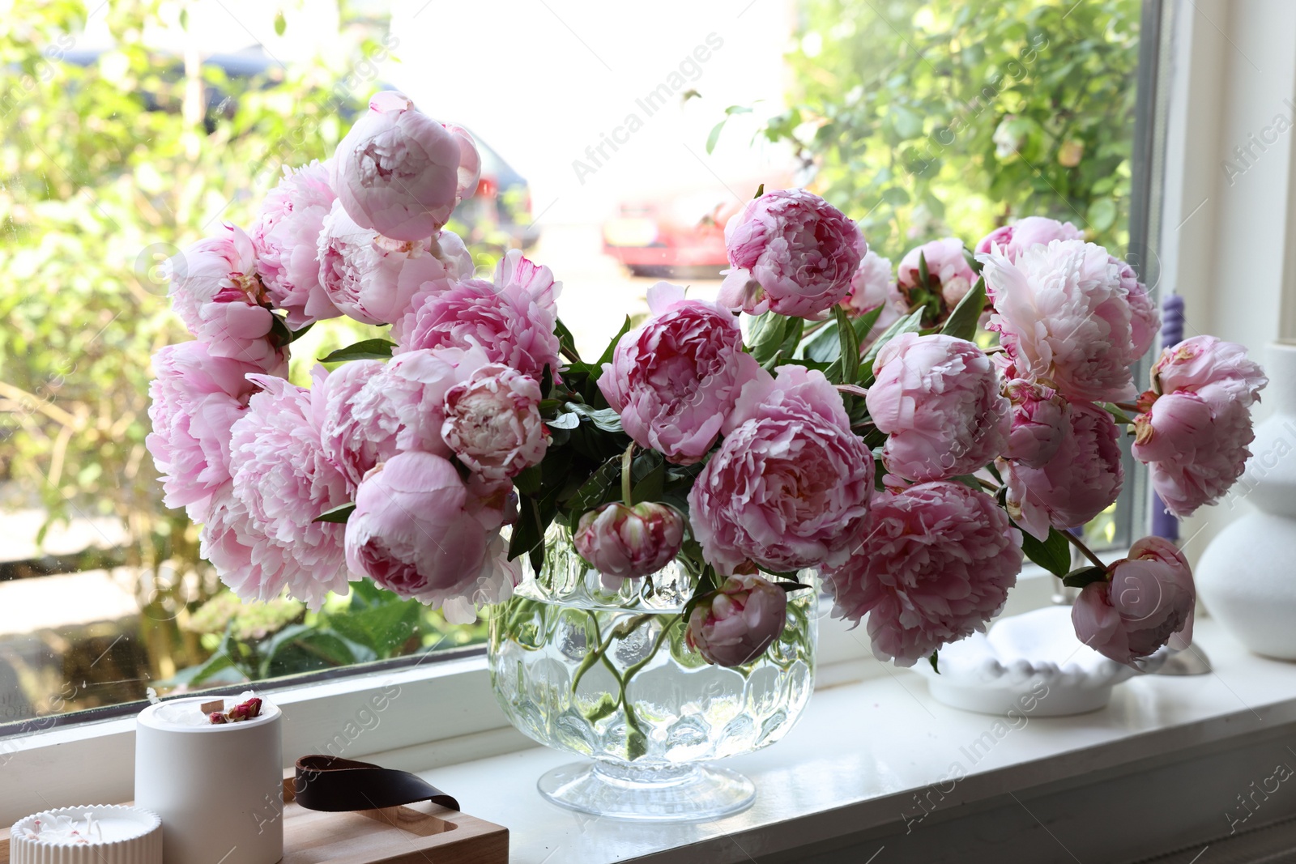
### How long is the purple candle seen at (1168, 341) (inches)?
About 8.2in, I think.

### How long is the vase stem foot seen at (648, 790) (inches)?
About 5.6in, I think.

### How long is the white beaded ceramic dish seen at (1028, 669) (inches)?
About 7.5in, I think.

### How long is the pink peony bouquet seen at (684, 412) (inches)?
About 22.0in, I think.

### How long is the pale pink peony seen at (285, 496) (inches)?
About 4.2in, I think.

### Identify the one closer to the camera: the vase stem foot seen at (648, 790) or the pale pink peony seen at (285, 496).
The pale pink peony is closer to the camera.

